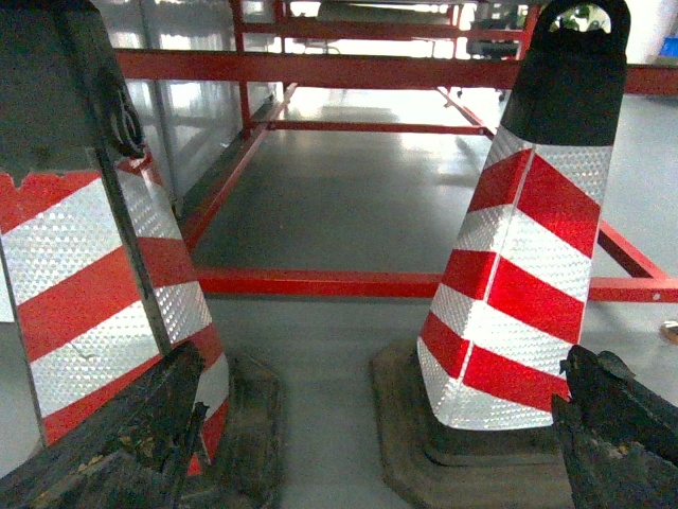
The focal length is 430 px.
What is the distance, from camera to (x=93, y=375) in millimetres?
438

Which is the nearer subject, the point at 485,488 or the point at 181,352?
the point at 181,352

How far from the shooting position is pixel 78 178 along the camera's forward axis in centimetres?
36.9

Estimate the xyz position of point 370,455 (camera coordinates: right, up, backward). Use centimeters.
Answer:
(3.4, -29.9, -66.7)

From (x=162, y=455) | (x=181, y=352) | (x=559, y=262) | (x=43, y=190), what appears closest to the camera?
(x=162, y=455)

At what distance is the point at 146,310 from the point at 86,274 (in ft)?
0.208

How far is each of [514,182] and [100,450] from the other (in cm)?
48.1

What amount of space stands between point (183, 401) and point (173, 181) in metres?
1.210

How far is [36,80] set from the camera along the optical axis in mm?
337

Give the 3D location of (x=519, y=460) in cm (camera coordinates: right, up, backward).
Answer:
(25.3, -29.1, -63.0)

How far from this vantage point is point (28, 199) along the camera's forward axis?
14.63 inches

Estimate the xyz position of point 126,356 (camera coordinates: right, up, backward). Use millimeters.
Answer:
(-226, -94, -435)

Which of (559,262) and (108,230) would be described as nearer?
(108,230)

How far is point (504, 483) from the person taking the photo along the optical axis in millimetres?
610

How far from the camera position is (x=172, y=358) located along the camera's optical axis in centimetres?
10.2

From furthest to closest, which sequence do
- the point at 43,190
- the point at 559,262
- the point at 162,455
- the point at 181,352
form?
the point at 559,262 > the point at 43,190 > the point at 181,352 > the point at 162,455

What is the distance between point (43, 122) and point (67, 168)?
0.038 m

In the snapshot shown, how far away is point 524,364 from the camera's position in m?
0.567

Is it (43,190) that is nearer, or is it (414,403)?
(43,190)

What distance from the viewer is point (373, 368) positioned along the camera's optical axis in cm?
79.6

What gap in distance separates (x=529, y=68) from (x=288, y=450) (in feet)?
2.029

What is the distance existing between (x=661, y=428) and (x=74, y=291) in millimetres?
461

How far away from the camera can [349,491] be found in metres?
0.619
